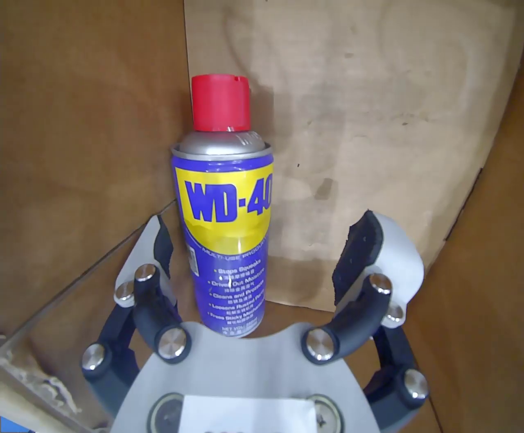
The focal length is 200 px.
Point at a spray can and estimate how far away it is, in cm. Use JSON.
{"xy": [222, 164], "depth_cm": 9.8}
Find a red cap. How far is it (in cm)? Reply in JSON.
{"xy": [221, 96], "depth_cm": 9.7}
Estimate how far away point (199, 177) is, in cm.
10.0
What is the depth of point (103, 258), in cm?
9.0
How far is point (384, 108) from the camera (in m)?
0.123
